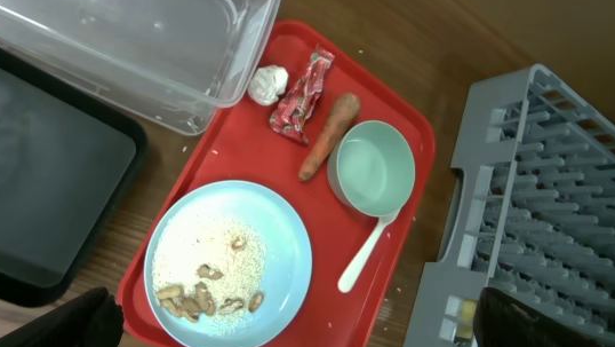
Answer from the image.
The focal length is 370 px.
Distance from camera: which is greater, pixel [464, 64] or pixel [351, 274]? pixel [464, 64]
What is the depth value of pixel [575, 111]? 59.3 cm
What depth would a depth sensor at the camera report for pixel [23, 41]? 32.2 cm
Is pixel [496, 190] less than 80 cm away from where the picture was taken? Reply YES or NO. YES
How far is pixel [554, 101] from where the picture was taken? 57.9 cm
